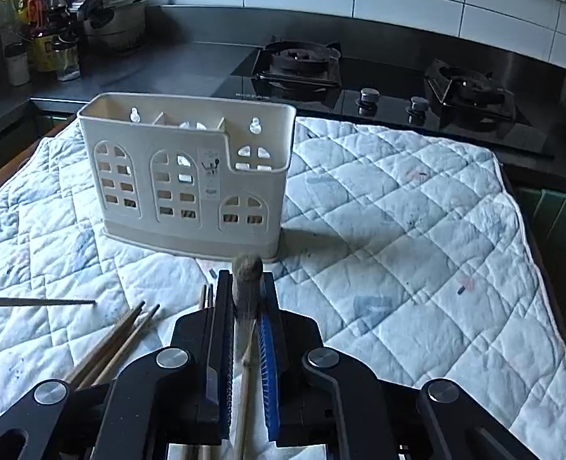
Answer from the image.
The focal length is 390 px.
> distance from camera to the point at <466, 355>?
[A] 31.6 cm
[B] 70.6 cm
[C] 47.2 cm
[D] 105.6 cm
A
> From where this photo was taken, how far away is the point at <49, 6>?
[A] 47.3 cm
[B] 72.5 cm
B
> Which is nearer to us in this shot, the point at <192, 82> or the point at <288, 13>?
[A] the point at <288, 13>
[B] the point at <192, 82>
B
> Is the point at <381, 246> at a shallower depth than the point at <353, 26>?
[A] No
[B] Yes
B
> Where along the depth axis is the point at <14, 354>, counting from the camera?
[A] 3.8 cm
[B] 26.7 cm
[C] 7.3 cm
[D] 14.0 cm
B
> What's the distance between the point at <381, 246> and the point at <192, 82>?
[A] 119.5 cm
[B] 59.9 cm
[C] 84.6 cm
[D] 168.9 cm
B
